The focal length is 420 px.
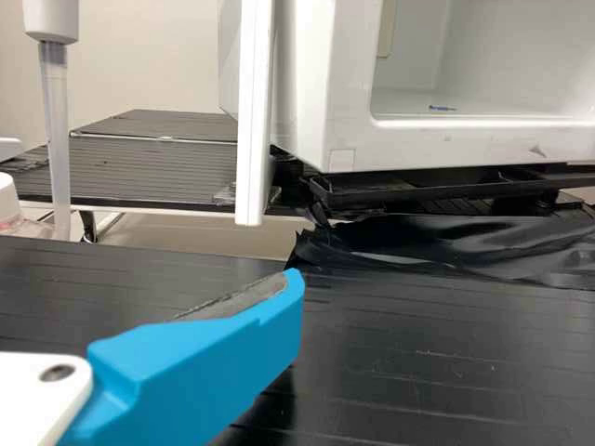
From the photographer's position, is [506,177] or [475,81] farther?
[475,81]

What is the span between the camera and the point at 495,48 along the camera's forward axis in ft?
1.559

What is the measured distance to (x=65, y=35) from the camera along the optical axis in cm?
27.9

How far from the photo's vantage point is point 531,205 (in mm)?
377

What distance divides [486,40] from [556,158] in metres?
0.211

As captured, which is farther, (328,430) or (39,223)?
(39,223)

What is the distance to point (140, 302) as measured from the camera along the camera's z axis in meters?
0.223

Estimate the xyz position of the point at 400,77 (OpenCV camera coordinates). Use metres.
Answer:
(0.137, -0.194, 0.562)

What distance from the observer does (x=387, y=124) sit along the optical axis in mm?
264

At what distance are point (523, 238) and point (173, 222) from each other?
29.7 cm

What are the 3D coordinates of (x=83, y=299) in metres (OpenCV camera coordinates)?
(-0.113, 0.041, 0.222)

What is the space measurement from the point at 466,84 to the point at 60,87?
0.439m

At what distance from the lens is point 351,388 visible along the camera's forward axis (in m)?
0.173

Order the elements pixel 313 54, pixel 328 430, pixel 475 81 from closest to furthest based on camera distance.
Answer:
pixel 328 430, pixel 313 54, pixel 475 81

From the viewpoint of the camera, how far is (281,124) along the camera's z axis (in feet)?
0.997

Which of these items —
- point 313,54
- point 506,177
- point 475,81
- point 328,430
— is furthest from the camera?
point 475,81

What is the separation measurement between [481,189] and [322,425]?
0.233m

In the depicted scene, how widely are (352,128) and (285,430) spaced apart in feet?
0.562

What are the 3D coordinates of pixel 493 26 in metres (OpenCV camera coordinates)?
(0.221, -0.222, 0.477)

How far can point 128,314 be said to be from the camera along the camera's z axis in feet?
0.699

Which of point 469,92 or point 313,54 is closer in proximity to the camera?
point 313,54

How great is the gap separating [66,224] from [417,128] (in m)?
0.266

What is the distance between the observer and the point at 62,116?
11.82 inches
